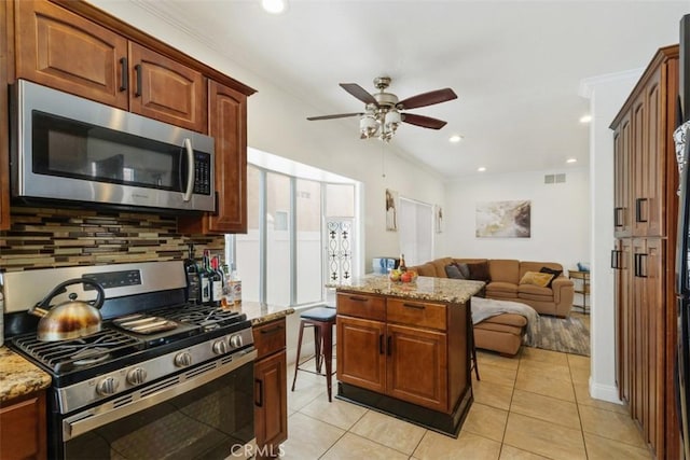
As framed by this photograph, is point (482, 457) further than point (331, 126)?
No

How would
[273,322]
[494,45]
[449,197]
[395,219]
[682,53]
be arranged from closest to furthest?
[682,53]
[273,322]
[494,45]
[395,219]
[449,197]

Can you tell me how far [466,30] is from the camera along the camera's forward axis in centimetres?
212

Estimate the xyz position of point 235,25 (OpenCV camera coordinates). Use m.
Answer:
(-0.70, -1.30, 2.09)

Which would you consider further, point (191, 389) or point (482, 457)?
point (482, 457)

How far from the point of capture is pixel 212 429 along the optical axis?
1487mm

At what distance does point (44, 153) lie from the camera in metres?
1.27

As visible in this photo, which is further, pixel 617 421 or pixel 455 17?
pixel 617 421

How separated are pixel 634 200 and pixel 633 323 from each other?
77 cm

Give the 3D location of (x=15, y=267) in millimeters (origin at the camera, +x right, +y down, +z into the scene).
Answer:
(-1409, 161, 1403)

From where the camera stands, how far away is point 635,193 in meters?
2.00

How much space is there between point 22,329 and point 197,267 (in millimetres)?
838

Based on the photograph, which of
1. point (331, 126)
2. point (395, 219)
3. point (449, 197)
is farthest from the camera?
point (449, 197)

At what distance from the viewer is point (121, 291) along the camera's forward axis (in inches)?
66.9

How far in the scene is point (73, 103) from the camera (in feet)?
4.43

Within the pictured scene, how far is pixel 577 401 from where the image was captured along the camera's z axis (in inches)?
105

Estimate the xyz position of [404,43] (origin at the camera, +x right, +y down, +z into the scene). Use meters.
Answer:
(0.41, -1.29, 2.26)

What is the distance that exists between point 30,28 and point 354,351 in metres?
2.53

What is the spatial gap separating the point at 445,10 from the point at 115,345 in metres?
2.37

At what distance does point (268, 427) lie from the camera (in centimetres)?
184

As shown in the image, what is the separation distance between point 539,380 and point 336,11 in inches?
136

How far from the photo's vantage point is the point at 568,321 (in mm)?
5148

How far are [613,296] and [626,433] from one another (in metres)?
0.97
